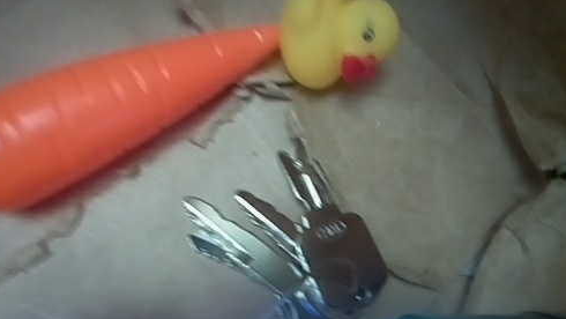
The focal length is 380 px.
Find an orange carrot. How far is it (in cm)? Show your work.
Location: (96, 113)
Edges: (91, 58), (130, 151)
Apparent size = √((130 - 91)² + (151 - 58)²) = 101 px
Actual size ≈ 2.4 cm
Distance = focal length × actual size / apparent size = 380 × 2.4 / 101 = 9.0 cm
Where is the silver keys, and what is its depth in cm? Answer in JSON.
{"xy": [298, 280], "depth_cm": 11.1}
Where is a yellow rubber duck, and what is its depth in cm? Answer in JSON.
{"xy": [336, 28], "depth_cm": 9.5}
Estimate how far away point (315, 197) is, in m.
0.114
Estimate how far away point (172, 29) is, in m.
0.115
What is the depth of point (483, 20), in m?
0.110
